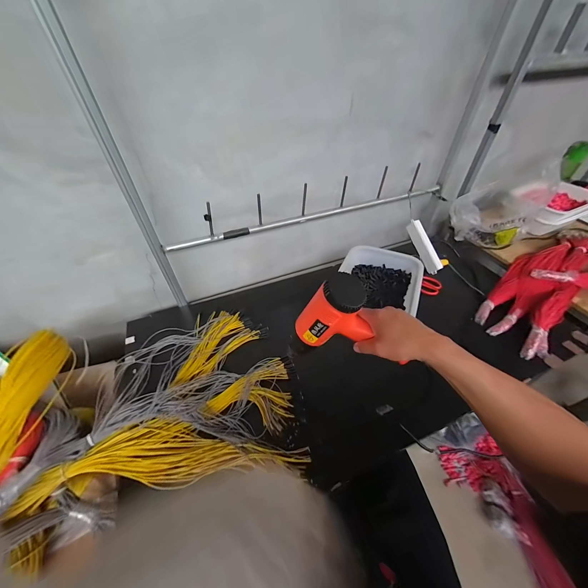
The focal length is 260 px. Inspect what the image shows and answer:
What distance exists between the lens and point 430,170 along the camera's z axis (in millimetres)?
916

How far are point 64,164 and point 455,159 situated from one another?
1105mm

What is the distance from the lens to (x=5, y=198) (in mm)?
552

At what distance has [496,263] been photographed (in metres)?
0.94

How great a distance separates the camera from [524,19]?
720 millimetres

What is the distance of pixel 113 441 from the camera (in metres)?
0.53

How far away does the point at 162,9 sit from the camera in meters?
0.49

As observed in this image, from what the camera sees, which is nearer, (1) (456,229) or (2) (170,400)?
(2) (170,400)

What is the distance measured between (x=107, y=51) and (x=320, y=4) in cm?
46.1

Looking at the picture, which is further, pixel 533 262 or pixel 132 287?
pixel 533 262

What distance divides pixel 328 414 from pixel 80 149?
96.8 cm

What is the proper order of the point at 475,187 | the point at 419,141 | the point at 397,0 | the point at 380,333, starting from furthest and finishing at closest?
the point at 475,187, the point at 419,141, the point at 397,0, the point at 380,333

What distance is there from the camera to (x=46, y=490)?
0.49 metres

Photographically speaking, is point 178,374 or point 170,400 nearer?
point 170,400

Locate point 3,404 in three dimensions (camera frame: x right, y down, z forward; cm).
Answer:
(-56.7, 21.5, 50.3)

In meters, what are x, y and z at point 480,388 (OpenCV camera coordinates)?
(0.238, 0.120, 0.329)

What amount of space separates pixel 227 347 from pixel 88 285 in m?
0.44

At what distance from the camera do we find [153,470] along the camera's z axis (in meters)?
0.50

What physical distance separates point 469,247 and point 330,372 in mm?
704

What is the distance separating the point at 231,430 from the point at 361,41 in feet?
3.11

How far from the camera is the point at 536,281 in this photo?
79.7 centimetres

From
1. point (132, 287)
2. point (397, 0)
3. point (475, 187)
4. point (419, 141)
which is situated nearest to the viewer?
point (397, 0)

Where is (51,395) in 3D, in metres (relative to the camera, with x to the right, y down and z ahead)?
(-0.545, 0.229, 0.580)
